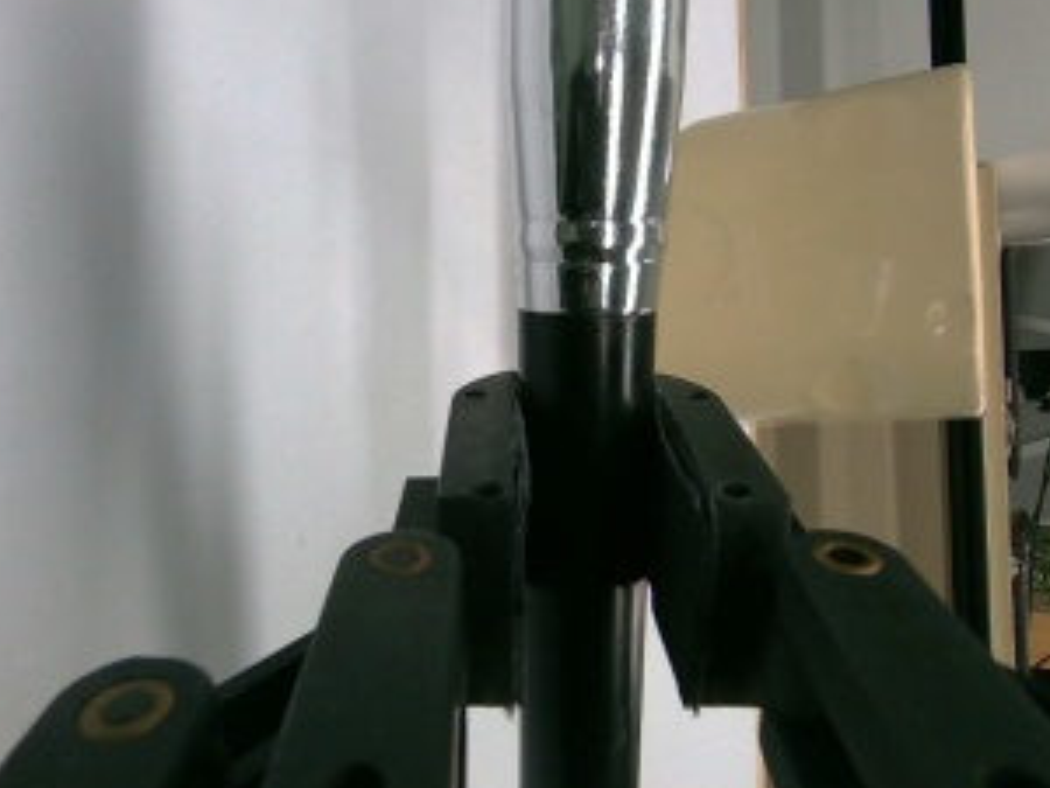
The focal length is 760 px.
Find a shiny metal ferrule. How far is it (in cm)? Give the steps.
Location: (596, 19)
Edges: (519, 143), (673, 143)
Apparent size = 673 − 519 = 154 px
Real size ≈ 1.5 cm
Depth = focal length × real size / apparent size = 760 × 1.5 / 154 = 7.4 cm
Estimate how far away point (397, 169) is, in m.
0.170
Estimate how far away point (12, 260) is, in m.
0.102
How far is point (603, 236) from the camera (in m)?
0.073
